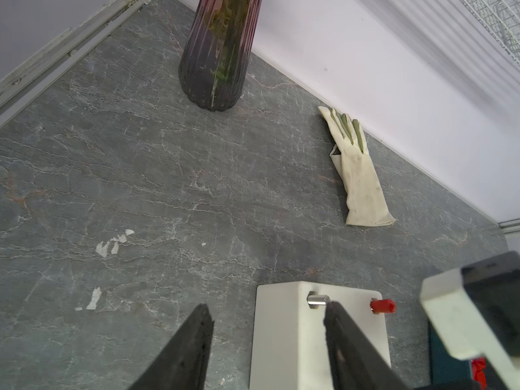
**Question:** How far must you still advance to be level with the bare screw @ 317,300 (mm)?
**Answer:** 75 mm

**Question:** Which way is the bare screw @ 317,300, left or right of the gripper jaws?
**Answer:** right

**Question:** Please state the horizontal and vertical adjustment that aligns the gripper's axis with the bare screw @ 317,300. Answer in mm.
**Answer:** 49 mm right / 85 mm down

